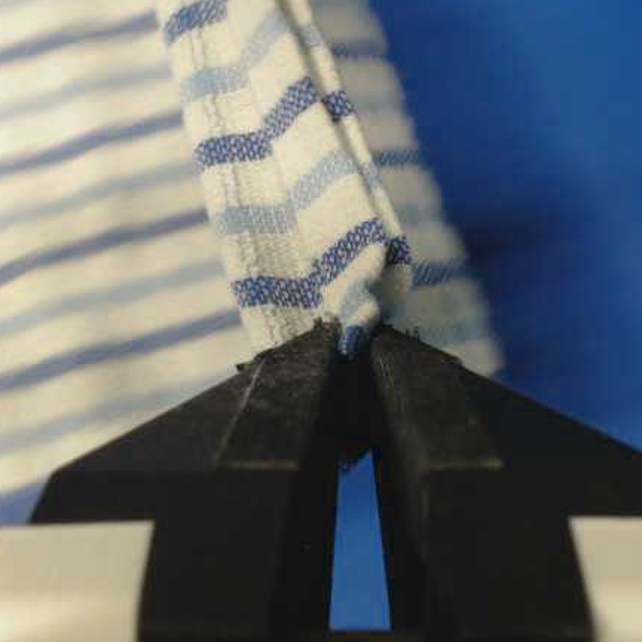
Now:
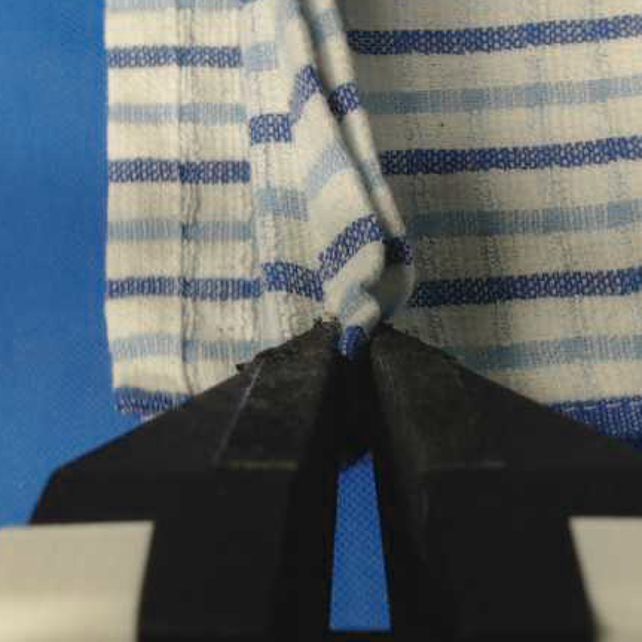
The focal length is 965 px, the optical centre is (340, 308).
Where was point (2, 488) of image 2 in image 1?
out of view
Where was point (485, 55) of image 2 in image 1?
out of view
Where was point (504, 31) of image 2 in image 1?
out of view
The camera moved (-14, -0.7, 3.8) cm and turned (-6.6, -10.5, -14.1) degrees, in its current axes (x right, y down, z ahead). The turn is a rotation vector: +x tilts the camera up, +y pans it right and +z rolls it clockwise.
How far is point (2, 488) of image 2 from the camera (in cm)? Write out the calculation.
Match in image 1: out of view, so can't triangulate
Depth by eye ~ 19.3 cm
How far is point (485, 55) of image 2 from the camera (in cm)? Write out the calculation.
Match in image 1: out of view, so can't triangulate
Depth by eye ~ 18.3 cm
